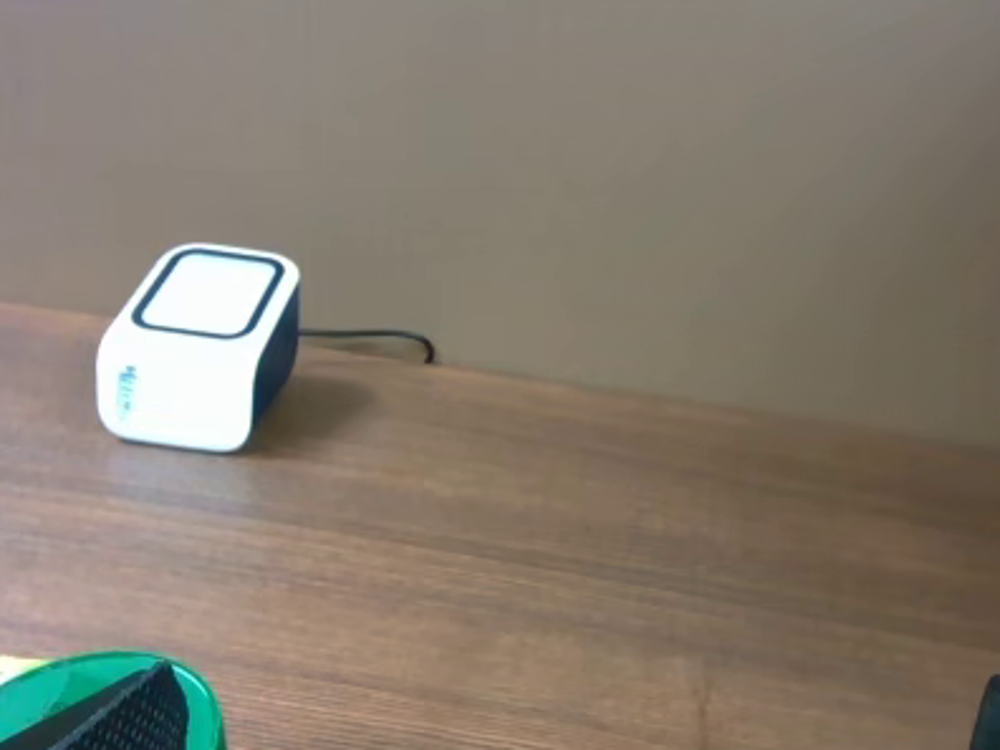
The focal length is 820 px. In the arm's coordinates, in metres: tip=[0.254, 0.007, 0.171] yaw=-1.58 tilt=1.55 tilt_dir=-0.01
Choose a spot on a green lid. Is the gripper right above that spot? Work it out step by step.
Green lid: pixel (66, 680)
Where the gripper would land: below the picture
Offset right in the picture ≈ -0.119 m
Offset up in the picture ≈ 0.087 m
Picture right, in the arm's axes = (cos(yaw), sin(yaw)) = (cos(-1.58), sin(-1.58)) = (-0.009, -1.000)
Picture up, in the arm's axes = (-sin(yaw), cos(yaw)) = (1.000, -0.009)
Move = offset right · picture right + offset up · picture up = -0.119 · (-0.009, -1.000) + 0.087 · (1.000, -0.009) = (0.088, 0.118) m
Goal = tip + move = (0.254, 0.007) + (0.088, 0.118) = (0.342, 0.125) m
Distance to move = √(0.088² + 0.118²) = 0.147 m
Lined up (within 0.02 m)? 0.147 ≥ 0.02, so no
